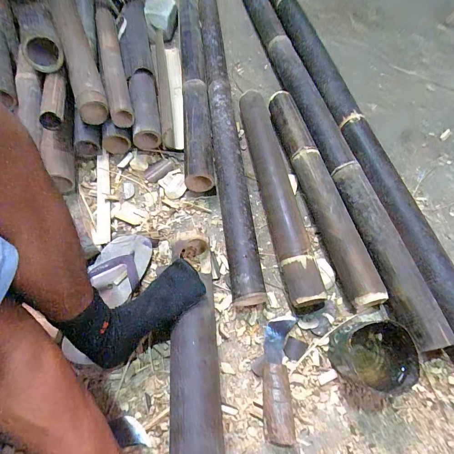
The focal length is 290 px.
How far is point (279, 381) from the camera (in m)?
0.49
